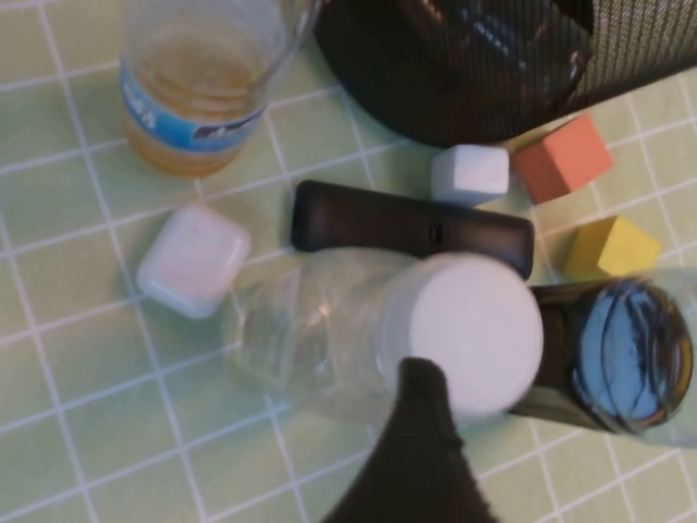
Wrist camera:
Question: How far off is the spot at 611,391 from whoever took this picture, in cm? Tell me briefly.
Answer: Looking through the camera, the spot at 611,391 is about 26.0 centimetres away.

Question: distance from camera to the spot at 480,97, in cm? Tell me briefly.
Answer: The distance from the camera to the spot at 480,97 is 33.2 centimetres.

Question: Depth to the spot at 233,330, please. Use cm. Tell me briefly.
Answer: From where the picture was taken, the spot at 233,330 is about 34.9 centimetres away.

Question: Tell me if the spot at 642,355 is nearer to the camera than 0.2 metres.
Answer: nope

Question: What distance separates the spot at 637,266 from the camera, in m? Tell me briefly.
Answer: From the viewpoint of this photo, the spot at 637,266 is 0.377 metres away.

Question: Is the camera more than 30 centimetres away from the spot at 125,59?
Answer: nope

